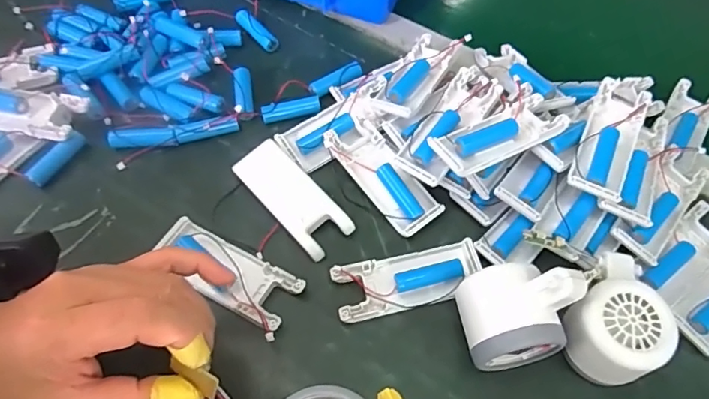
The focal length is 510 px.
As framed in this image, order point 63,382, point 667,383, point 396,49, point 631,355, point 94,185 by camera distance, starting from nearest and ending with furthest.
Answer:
point 63,382 < point 631,355 < point 667,383 < point 94,185 < point 396,49

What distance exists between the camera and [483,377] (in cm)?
33.6

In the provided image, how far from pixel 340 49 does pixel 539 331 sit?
0.32 m

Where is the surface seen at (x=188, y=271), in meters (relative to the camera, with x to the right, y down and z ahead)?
(-0.095, 0.041, 0.305)

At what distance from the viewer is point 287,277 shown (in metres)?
0.36

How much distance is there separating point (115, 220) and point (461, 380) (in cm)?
27.6

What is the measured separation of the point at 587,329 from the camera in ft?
1.01

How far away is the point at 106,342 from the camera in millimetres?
244

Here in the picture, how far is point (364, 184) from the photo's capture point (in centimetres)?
40.2

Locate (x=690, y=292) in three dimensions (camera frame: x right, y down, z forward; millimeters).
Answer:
(249, 69, 361)

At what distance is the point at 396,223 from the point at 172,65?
0.25m

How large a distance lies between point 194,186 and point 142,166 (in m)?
0.05

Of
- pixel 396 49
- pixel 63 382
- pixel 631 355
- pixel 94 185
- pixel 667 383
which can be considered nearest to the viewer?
pixel 63 382

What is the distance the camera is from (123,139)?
0.42m

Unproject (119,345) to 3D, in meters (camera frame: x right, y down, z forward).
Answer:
(-0.107, 0.067, 0.248)

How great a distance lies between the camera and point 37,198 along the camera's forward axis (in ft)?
1.35

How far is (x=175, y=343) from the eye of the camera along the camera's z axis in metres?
0.25

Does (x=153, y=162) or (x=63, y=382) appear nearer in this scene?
(x=63, y=382)

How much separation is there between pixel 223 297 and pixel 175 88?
0.20 metres

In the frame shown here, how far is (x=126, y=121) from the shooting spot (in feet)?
1.45

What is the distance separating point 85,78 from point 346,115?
22.3 cm

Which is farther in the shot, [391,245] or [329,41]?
[329,41]

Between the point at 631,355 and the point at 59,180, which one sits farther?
the point at 59,180
